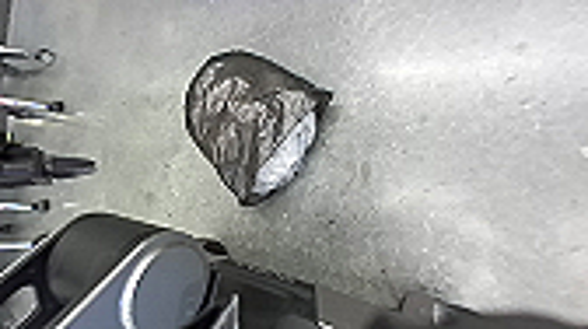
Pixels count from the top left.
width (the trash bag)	31cm.
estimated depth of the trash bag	70cm.
